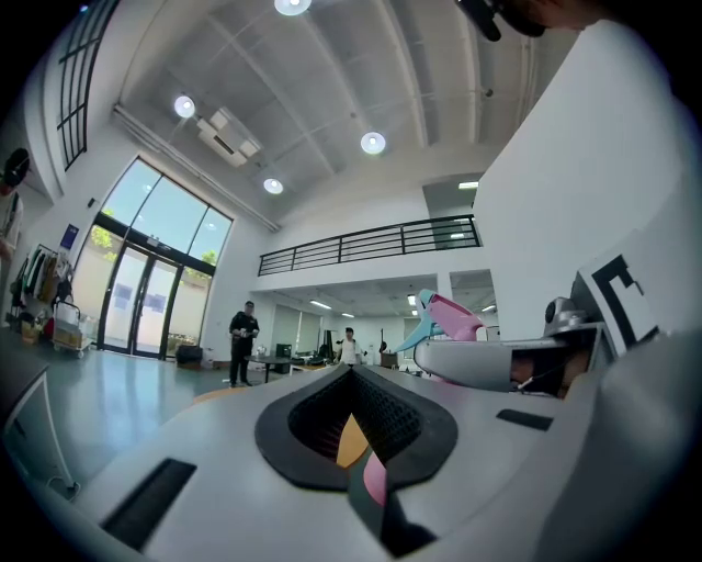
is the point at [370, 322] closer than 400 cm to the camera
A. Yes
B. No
B
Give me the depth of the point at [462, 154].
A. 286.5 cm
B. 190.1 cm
A
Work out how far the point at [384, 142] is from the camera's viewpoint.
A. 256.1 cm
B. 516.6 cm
A
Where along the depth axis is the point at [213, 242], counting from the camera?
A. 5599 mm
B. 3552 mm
B
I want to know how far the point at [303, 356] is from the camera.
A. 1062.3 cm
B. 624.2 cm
B
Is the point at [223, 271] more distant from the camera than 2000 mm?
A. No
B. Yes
B
